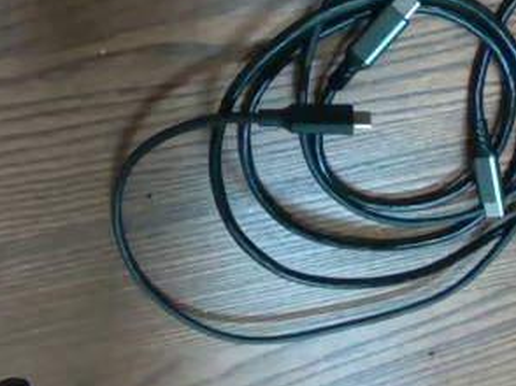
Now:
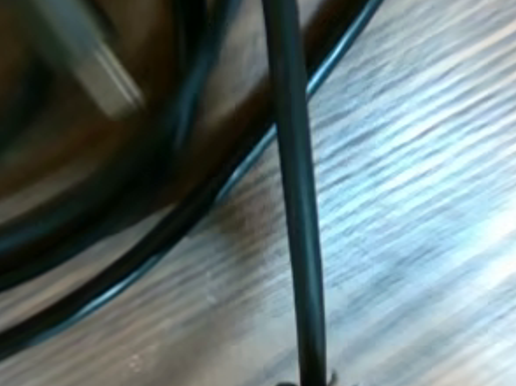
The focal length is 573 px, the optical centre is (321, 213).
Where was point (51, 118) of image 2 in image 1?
[437, 202]
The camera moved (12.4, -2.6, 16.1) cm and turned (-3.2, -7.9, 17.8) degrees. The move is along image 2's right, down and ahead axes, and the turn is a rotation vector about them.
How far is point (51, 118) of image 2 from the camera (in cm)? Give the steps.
In image 1: (437, 202)
Lens distortion: small
Without the rotation = (437, 202) rotated by (3.2, 7.9, -17.8) degrees = (507, 120)
Parallax in x = 507 − 51 = 456 px
Pixels from centre = 507 − 321 = 186 px
Depth = (focal length × move right − pixels from centre × move ahead) ÷ parallax = (573 × 12.4 − 186 × 16.1) ÷ 456 = (7105.2 − 2994.6) ÷ 456 = 4110.6 ÷ 456 = 9.0 cm
